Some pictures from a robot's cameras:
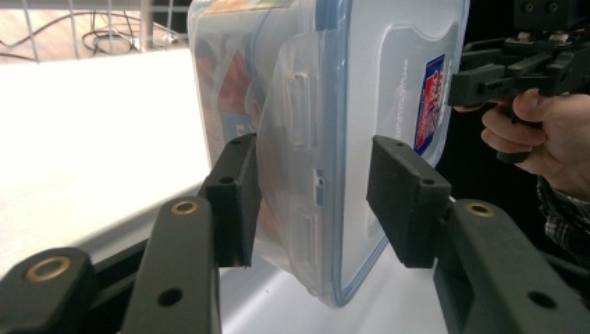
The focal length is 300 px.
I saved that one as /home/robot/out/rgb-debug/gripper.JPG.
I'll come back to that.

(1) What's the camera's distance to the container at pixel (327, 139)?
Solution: About 11 centimetres.
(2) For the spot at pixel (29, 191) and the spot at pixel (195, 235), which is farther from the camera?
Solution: The spot at pixel (29, 191).
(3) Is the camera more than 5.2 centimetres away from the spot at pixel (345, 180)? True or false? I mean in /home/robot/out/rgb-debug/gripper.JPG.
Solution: True.
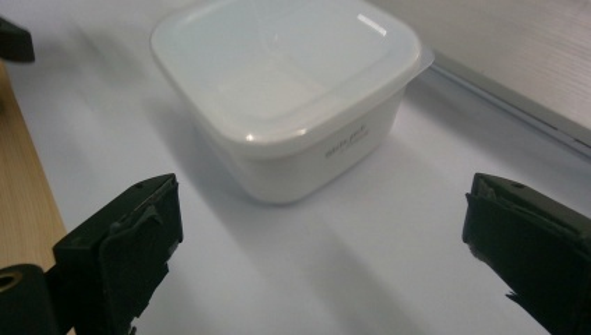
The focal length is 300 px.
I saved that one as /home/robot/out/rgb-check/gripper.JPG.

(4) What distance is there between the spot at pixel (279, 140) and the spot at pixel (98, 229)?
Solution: About 7 centimetres.
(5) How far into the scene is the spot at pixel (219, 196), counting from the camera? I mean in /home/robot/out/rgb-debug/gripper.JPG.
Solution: About 8 centimetres.
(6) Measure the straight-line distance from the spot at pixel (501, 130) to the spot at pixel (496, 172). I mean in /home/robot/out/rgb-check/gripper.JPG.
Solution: About 3 centimetres.
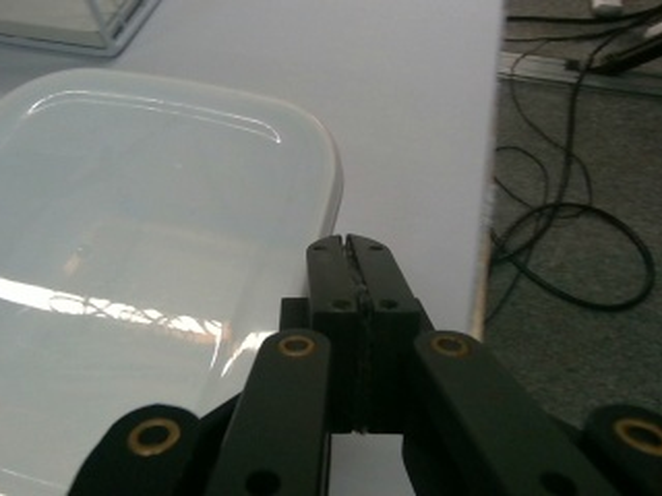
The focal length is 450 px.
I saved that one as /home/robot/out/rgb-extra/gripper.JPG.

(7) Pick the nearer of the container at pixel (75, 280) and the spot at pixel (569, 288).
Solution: The container at pixel (75, 280).
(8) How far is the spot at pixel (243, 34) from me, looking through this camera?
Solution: About 25 centimetres.
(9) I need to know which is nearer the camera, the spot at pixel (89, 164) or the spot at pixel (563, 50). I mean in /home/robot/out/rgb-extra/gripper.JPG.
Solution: The spot at pixel (89, 164).
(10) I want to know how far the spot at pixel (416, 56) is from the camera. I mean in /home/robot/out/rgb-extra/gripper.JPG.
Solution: About 24 centimetres.
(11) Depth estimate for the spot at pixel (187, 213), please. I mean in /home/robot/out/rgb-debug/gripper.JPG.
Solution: About 7 centimetres.
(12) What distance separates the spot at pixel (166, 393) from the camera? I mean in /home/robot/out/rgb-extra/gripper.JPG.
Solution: About 16 centimetres.
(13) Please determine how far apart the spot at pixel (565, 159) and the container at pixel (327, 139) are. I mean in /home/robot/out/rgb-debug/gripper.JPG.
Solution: About 26 centimetres.
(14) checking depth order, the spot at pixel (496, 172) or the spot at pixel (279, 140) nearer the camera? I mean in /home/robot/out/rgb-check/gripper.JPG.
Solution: The spot at pixel (279, 140).
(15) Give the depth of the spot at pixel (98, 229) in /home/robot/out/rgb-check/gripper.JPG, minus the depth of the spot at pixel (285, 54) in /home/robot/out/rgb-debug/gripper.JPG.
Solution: -4 centimetres.
